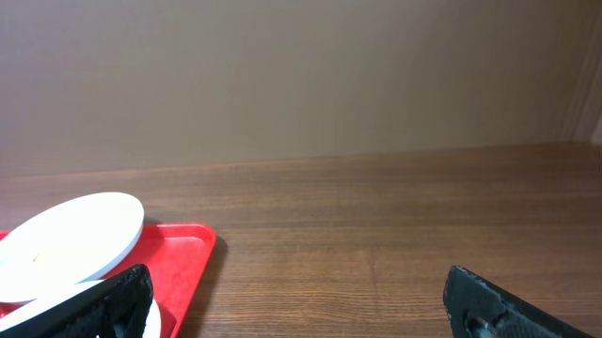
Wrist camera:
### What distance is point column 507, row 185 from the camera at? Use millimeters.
I'd estimate 465mm.

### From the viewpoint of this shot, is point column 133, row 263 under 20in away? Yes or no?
Yes

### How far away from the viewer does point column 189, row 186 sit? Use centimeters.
That's 54.9cm.

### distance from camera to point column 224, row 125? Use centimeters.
I'd estimate 60.2cm.

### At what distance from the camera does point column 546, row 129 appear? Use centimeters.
57.7cm.

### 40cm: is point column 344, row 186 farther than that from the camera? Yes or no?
Yes

